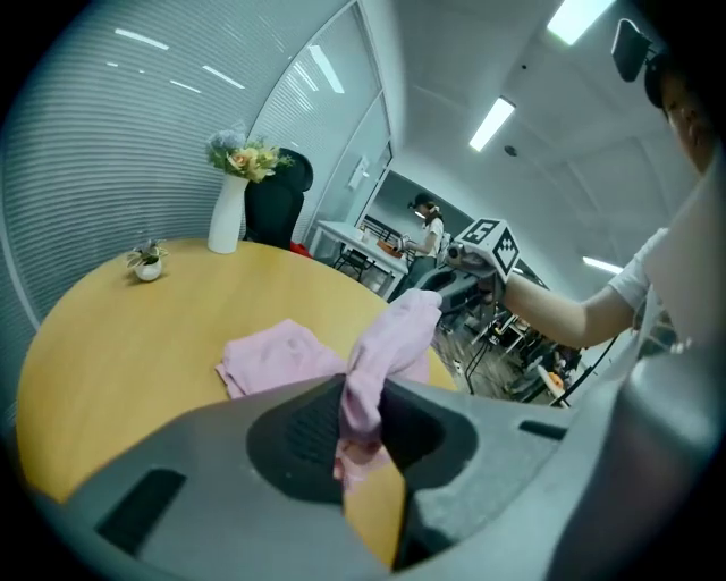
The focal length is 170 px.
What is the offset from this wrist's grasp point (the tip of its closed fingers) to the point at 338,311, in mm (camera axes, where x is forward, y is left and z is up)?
(386, 75, -5)

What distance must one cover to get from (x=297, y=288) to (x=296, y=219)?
1.365ft

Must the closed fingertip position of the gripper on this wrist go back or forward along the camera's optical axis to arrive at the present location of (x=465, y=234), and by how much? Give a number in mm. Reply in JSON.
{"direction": "forward", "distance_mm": 129}

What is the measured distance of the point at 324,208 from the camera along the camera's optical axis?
191.4cm

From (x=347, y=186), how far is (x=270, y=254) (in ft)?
6.597

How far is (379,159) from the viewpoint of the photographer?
2.533 m

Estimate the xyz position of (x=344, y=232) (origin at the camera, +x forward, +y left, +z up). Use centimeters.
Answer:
(165.9, 17.3, 60.0)

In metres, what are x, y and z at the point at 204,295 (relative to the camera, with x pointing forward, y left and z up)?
(0.287, 0.331, -0.008)

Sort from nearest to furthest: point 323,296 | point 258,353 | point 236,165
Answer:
point 258,353, point 236,165, point 323,296

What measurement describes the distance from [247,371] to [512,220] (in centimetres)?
482.0

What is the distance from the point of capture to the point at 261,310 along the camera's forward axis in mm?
346

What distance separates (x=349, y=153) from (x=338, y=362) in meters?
2.125

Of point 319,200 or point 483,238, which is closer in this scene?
point 483,238

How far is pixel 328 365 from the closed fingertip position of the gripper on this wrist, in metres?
0.230

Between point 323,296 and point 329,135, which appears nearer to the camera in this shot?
point 323,296

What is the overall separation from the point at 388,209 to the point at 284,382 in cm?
416.9

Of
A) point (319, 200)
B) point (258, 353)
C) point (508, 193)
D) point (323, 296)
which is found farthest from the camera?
point (508, 193)

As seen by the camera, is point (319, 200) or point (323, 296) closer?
point (323, 296)

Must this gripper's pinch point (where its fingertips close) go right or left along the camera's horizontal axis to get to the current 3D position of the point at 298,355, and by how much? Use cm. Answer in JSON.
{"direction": "left", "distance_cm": 12.4}

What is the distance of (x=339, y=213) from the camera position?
2.434m

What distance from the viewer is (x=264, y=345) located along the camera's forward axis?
0.272m

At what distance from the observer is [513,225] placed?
2.984 m

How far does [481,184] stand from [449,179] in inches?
27.94

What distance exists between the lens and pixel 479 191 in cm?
293.7

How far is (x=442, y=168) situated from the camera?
2950mm

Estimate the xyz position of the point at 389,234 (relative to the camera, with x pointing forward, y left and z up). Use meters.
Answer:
(3.939, -0.673, 1.373)

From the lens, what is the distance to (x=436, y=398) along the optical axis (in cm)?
6.4
